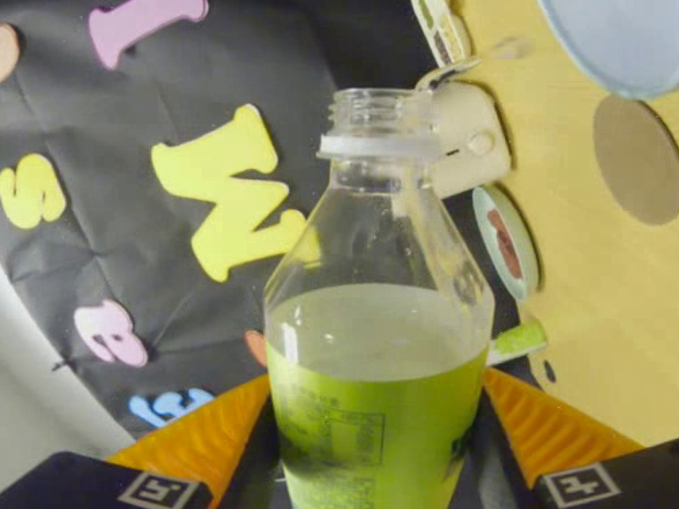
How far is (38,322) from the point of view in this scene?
1.157 meters

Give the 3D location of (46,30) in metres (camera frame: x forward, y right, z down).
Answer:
(0.702, -0.704, -0.549)

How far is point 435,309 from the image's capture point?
0.099 metres

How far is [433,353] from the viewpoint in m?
0.097

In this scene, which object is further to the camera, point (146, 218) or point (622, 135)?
point (146, 218)

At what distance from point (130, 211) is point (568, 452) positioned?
1011 millimetres

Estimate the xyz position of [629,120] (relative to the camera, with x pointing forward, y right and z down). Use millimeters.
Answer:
(272, 230, -112)

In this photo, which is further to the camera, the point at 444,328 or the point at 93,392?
the point at 93,392

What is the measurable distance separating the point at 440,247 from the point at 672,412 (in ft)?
1.492

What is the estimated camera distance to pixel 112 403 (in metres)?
1.298

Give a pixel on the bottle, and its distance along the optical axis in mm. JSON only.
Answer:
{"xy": [377, 340], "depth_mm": 97}

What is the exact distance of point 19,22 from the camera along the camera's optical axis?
685mm

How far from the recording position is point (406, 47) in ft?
2.225

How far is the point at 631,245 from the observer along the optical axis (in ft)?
1.157

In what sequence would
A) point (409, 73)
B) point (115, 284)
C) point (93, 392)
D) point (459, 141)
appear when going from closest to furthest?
point (459, 141) < point (409, 73) < point (115, 284) < point (93, 392)

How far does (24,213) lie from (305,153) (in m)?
0.833

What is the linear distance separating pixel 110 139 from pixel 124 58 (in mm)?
209

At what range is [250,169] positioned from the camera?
2.752ft
